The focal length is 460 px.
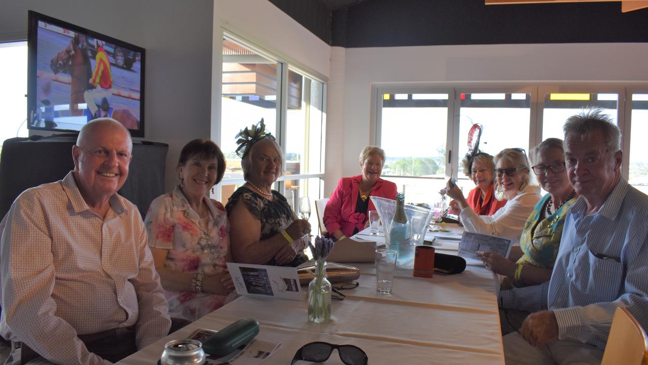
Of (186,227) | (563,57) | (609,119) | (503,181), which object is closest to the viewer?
(609,119)

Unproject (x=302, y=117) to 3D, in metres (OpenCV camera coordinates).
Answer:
(-0.28, -0.84, 5.95)

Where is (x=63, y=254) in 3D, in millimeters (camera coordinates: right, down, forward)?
(-920, 255, 1614)

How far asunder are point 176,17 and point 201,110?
0.77m

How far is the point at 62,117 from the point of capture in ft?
10.4

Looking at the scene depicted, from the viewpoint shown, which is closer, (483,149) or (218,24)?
(218,24)

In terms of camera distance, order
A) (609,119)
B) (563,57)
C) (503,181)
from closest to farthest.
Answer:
(609,119) → (503,181) → (563,57)

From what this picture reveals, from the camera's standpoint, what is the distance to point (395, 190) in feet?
14.5

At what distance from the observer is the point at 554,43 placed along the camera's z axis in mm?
5906

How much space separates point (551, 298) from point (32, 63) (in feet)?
10.6

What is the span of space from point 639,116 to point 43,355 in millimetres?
6944

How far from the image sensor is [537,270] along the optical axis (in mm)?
2236

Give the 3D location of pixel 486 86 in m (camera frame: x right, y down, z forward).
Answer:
(2.23, -1.31, 6.25)

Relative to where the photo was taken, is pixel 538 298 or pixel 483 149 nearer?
pixel 538 298

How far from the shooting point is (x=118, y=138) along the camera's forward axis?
182cm

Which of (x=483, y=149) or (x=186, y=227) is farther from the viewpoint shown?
(x=483, y=149)

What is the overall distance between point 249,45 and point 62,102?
1747mm

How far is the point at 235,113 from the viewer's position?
4188 millimetres

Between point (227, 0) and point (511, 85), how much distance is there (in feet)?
13.6

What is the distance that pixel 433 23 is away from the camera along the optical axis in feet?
20.5

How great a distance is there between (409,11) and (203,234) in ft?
16.9

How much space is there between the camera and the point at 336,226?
14.3ft

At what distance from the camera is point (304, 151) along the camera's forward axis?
20.0 feet
